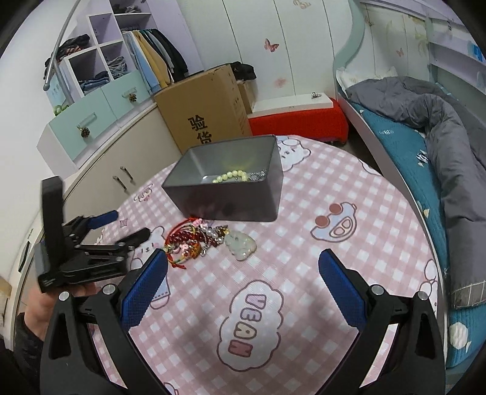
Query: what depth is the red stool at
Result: 127.6cm.
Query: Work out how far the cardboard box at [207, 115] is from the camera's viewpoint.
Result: 100.0cm.
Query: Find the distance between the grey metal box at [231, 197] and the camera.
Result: 21.1cm.
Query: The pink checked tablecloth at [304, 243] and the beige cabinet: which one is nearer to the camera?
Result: The pink checked tablecloth.
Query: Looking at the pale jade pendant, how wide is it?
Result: 2.9cm.
